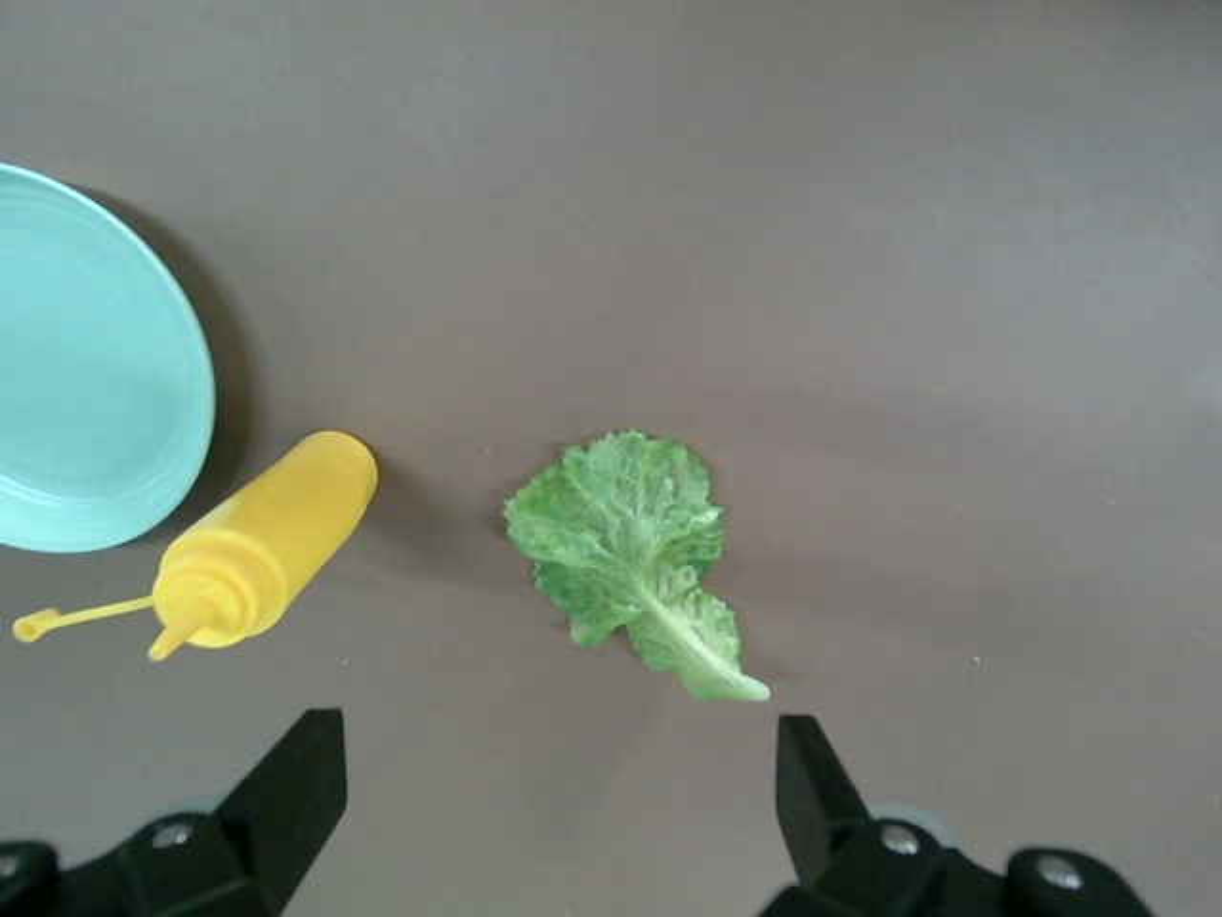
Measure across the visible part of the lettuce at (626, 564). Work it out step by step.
Actual span ~ 13.7 cm
Opposite edges: (594, 440), (653, 670)
Span in the image = sqrt((653 - 594)**2 + (670 - 440)**2) = 237 px
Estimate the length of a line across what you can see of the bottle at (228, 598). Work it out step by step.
Actual span ~ 4.7 cm
Opposite edges: (186, 532), (253, 636)
Span in the image = sqrt((253 - 186)**2 + (636 - 532)**2) = 124 px
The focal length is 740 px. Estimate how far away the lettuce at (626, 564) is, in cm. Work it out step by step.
Distance from the camera = focal length * actual span / span in the image = 740 * 13.7 / 237 = 42.8 cm
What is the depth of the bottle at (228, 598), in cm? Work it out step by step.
Distance from the camera = focal length * actual span / span in the image = 740 * 4.7 / 124 = 28.0 cm
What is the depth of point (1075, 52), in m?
0.340
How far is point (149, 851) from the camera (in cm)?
10.1
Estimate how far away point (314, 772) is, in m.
0.134
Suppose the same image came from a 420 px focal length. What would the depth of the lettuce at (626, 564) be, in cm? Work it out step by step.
Distance from the camera = focal length * actual span / span in the image = 420 * 13.7 / 237 = 24.3 cm
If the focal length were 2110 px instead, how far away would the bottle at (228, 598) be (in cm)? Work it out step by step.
Distance from the camera = focal length * actual span / span in the image = 2110 * 4.7 / 124 = 80.0 cm
